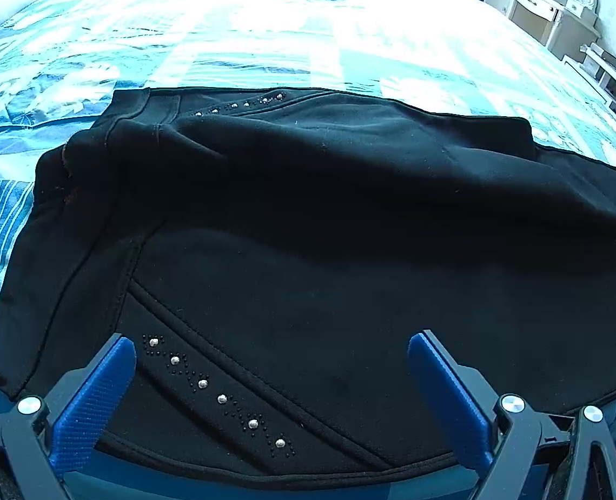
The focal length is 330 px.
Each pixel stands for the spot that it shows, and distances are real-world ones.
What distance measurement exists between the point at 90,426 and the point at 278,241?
14.3 cm

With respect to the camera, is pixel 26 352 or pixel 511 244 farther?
pixel 511 244

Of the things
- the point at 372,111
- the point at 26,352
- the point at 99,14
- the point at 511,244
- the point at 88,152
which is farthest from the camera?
the point at 99,14

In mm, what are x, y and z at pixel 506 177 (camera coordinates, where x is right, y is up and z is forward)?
(154, 53, 219)

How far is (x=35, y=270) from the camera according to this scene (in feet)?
0.53

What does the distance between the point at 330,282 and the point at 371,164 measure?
0.266ft

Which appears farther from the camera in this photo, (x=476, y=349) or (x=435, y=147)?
(x=435, y=147)

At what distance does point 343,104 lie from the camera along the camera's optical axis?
0.29m

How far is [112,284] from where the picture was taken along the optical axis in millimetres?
161

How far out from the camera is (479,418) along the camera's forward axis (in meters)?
0.07

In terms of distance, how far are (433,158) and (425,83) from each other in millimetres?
231

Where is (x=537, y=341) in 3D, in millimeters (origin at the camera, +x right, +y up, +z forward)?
(160, -63, 184)

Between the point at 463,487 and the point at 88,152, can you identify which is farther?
the point at 88,152

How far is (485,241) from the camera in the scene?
0.22m

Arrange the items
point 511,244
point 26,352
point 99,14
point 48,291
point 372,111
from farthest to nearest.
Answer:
point 99,14 > point 372,111 > point 511,244 > point 48,291 > point 26,352

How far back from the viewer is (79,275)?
16.1 cm

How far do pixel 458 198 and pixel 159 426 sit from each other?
22.8cm

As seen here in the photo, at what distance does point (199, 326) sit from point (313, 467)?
89mm

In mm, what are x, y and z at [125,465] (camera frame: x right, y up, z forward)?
(-87, -110, 122)

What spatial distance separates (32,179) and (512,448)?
339 millimetres

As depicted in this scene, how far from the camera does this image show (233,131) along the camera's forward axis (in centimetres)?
19.9

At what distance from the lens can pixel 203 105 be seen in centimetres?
27.2

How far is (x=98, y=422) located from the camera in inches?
2.91
